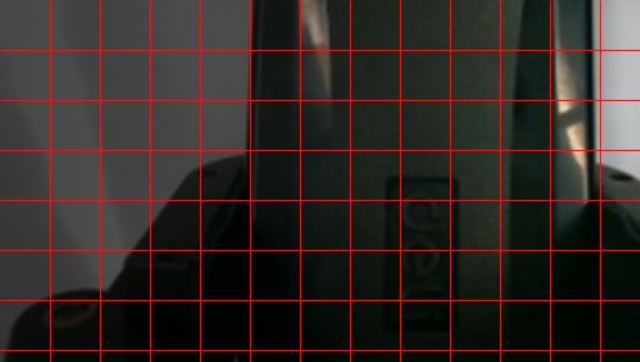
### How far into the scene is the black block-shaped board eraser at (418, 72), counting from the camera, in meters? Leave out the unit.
0.077

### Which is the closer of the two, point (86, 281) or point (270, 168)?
point (270, 168)

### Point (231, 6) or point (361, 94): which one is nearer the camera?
point (361, 94)

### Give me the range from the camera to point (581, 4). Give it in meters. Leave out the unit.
0.078

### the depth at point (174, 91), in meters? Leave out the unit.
0.116

